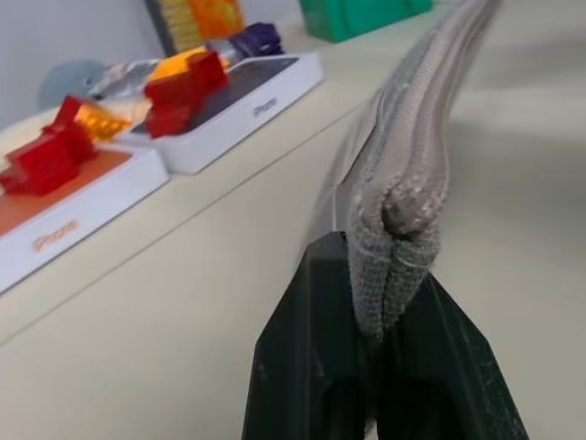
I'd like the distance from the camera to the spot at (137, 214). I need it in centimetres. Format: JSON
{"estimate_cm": 31.8}
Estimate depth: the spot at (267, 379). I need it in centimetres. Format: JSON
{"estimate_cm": 6.0}
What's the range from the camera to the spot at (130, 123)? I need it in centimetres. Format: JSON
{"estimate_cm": 41.9}
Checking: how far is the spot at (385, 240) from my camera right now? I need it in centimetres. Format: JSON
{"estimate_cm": 6.3}
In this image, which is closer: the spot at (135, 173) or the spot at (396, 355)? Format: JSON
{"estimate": "spot at (396, 355)"}
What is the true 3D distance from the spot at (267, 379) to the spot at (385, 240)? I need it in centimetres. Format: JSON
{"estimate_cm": 2.4}
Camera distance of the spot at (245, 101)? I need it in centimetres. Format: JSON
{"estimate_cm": 37.4}
